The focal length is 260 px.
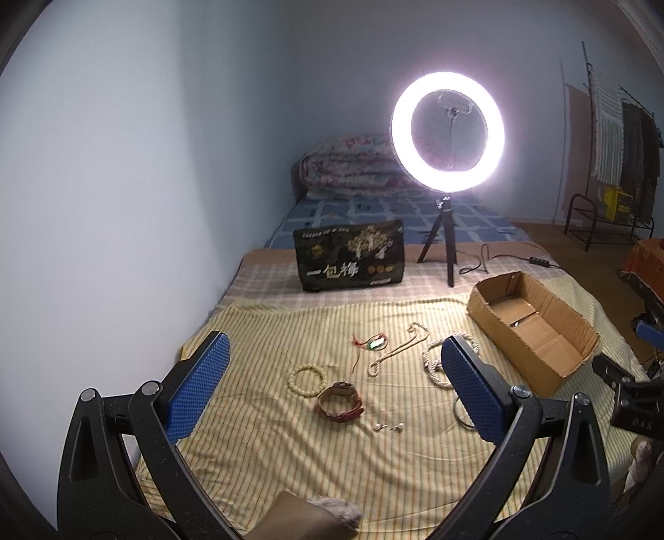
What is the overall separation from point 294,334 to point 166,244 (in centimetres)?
28.7

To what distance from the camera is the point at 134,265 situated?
0.307 metres

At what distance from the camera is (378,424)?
11.30 inches

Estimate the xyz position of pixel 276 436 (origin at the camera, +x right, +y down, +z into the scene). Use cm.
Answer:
(-7.5, 23.3, 27.8)

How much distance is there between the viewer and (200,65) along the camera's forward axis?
1.304ft

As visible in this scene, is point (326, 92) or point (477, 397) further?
point (326, 92)

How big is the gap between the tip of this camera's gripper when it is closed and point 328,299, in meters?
0.419

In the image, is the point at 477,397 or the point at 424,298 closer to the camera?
the point at 477,397

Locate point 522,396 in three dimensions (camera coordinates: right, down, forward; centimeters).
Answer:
(6.1, 4.3, 5.6)

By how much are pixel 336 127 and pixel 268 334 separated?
1.447 metres

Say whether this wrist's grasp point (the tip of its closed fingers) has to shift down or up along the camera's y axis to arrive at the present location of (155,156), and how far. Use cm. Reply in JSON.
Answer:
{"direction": "up", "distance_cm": 21.7}

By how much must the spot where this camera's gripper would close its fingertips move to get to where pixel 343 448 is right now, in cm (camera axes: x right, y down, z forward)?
(1.5, 20.3, 13.2)

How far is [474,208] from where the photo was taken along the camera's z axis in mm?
1100

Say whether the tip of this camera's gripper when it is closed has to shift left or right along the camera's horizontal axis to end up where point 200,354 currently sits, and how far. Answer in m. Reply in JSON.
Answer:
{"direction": "left", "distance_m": 0.050}

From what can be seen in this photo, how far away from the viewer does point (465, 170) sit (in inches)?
18.82

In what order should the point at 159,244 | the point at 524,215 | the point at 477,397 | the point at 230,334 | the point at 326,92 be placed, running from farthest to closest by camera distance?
the point at 524,215, the point at 326,92, the point at 230,334, the point at 159,244, the point at 477,397

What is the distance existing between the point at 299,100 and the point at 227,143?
100.8 centimetres

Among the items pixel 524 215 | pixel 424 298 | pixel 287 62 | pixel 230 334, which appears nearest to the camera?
pixel 230 334

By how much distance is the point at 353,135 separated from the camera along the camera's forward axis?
1.219m

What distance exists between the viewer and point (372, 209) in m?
1.121

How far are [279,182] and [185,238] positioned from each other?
2.190 feet

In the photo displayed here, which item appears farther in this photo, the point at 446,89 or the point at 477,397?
the point at 446,89

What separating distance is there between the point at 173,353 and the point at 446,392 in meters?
0.468

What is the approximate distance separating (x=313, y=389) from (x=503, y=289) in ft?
1.442

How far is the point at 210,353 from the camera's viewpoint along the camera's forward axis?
8.8 cm

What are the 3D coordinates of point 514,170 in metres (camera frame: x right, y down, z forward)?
(1.448, -0.725, 1.566)

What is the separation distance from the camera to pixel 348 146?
1180 mm
